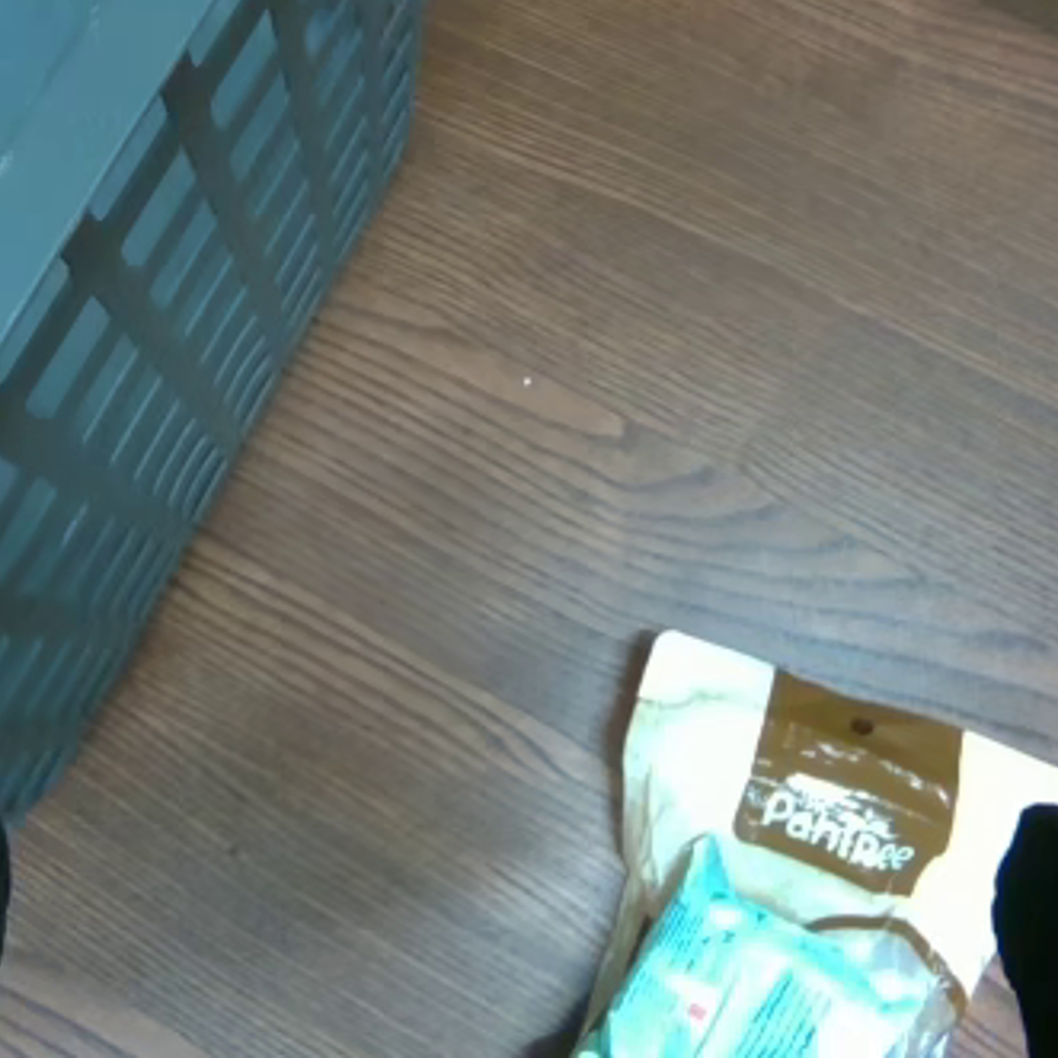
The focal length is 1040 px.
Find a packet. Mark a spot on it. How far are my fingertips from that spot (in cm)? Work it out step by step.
Where the fingertips would meet: pixel (478, 853), depth: about 9.5 cm
Packet: pixel (823, 807), depth: about 35.0 cm
Forward = object depth - fingertip depth = 35.0 - 9.5 = 25.5 cm
Right of the fingertips: about 11.4 cm
Down from the fingertips: about 7.5 cm
Total distance = sqrt(forward^2 + right^2 + down^2) = sqrt(25.5^2 + 11.4^2 + 7.5^2) = 28.9 cm
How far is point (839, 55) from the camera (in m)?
0.46
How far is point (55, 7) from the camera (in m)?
0.44
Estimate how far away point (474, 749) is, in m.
0.40
